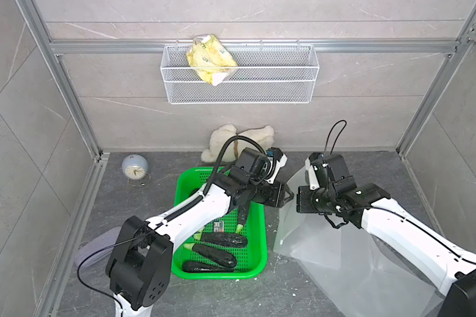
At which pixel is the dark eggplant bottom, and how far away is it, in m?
(192, 266), 0.891 m
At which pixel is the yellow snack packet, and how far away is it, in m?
(207, 54), 0.880 m
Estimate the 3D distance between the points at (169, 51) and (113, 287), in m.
0.669
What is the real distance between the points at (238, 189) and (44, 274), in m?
0.707
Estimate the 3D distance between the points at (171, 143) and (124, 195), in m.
0.281
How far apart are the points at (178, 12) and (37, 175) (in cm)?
61.1
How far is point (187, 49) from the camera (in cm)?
87.5
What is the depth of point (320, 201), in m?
0.720
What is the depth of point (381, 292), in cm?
88.8
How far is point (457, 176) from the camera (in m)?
0.981
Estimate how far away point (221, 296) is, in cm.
87.7
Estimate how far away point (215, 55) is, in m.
0.891
